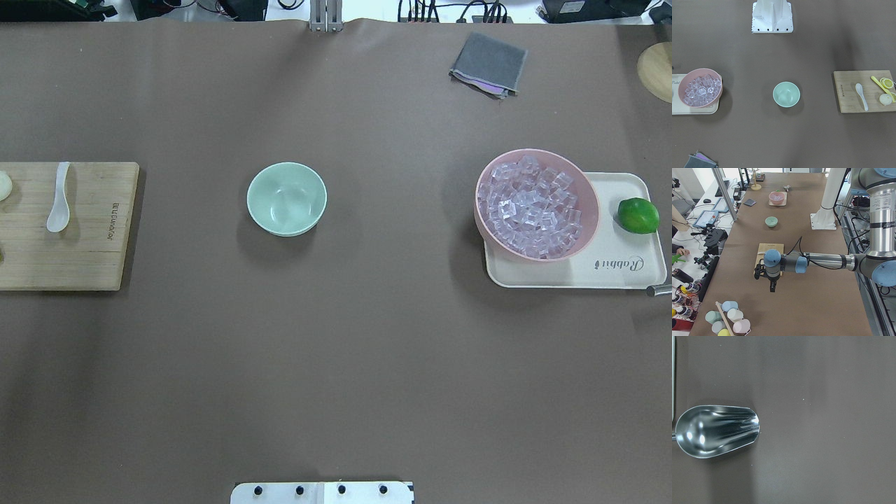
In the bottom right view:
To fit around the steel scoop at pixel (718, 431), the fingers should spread 9.7 centimetres.
